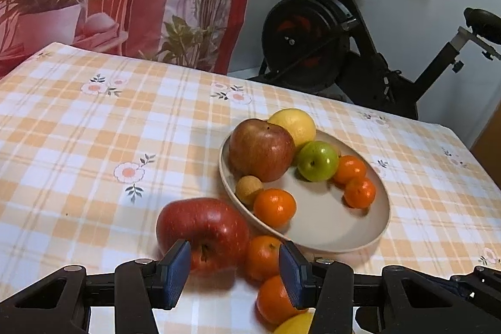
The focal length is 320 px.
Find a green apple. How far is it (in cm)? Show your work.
Location: (318, 160)
Edges: (312, 182), (322, 141)
Apparent span = √((322 − 312)² + (182 − 141)²) = 42 px
Real span ≈ 4.6 cm
Depth = focal length × real span / apparent span = 320 × 4.6 / 42 = 35.0 cm
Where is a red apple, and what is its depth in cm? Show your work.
Location: (261, 150)
Edges: (228, 143), (293, 158)
Apparent span = √((293 − 228)² + (158 − 143)²) = 67 px
Real span ≈ 6.6 cm
Depth = focal length × real span / apparent span = 320 × 6.6 / 67 = 31.5 cm
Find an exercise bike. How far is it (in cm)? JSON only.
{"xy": [369, 43], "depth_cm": 118.3}
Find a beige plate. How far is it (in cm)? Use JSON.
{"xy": [330, 237], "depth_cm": 30.3}
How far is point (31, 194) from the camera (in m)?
0.259
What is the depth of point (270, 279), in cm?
23.0
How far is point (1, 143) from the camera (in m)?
0.293
